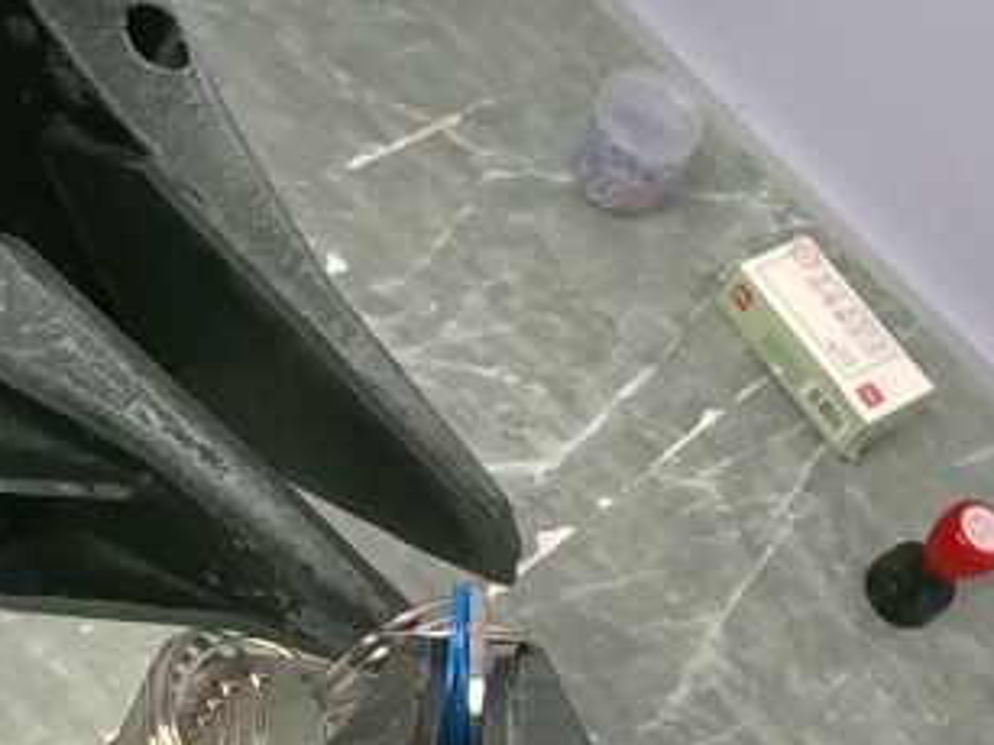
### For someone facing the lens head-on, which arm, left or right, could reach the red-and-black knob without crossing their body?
left

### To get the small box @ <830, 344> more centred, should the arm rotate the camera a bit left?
no

